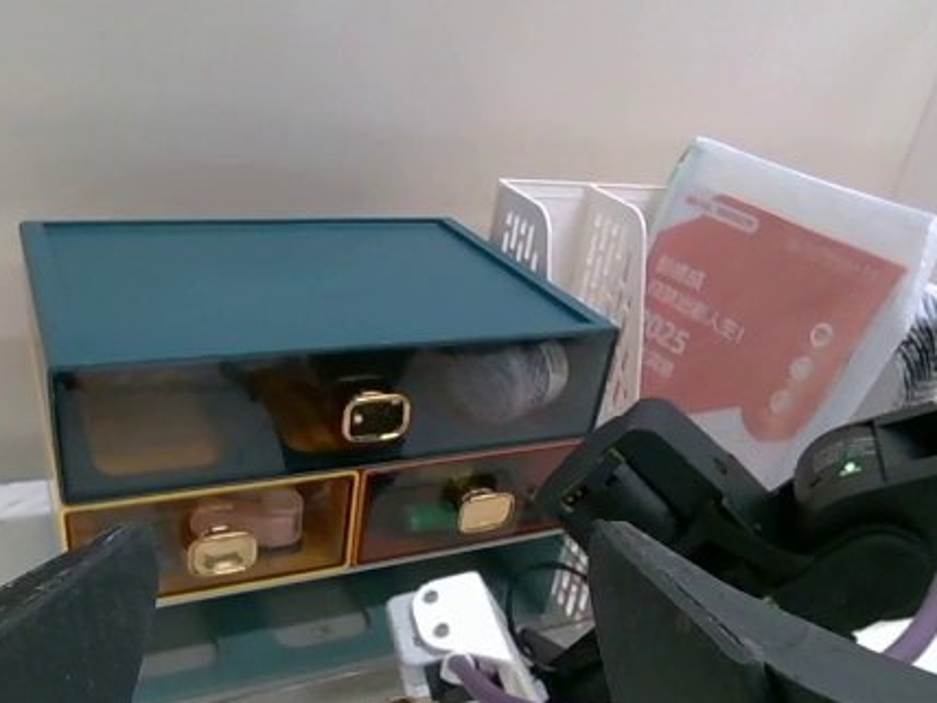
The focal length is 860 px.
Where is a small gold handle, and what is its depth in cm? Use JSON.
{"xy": [226, 552], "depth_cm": 46.8}
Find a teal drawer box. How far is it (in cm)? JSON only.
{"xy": [211, 351], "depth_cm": 42.5}
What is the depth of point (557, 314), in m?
0.533
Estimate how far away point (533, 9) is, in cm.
69.4
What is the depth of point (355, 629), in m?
0.601
